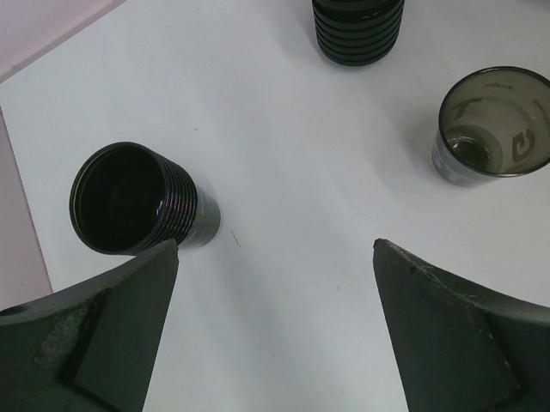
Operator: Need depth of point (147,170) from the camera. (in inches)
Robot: roughly 11.9 in
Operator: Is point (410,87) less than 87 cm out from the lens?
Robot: yes
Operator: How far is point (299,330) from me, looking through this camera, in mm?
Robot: roughly 344 mm
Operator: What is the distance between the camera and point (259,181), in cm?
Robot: roughly 38.1 cm
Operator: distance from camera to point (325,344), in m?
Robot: roughly 0.336 m
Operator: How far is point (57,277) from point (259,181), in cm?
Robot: roughly 28.5 cm
